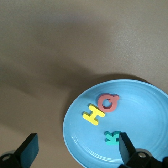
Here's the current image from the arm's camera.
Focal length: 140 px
**Question:** distance from the blue plate seen at (158,105) to the point at (33,47)? I need it in cm.
**Answer:** The distance is about 22.6 centimeters.

**Question:** The point at (25,105): less than 35 centimeters from camera? Reply YES or NO.
**Answer:** YES

**Question:** Need depth of the point at (33,41) from the camera. I need it in cm.
**Answer:** I'd estimate 21.9 centimeters.

**Question:** I'd like the distance from the camera to the blue plate seen at (158,105). I need it in cm.
**Answer:** It's roughly 22.4 centimeters from the lens.

**Question:** Calculate the distance from the point at (25,105) to the point at (11,120). I need it in cm.
**Answer:** I'd say 4.8 centimeters.

**Question:** Which has the lower depth value, the point at (11,120) or the point at (33,47)?
**Answer:** The point at (33,47) is in front.

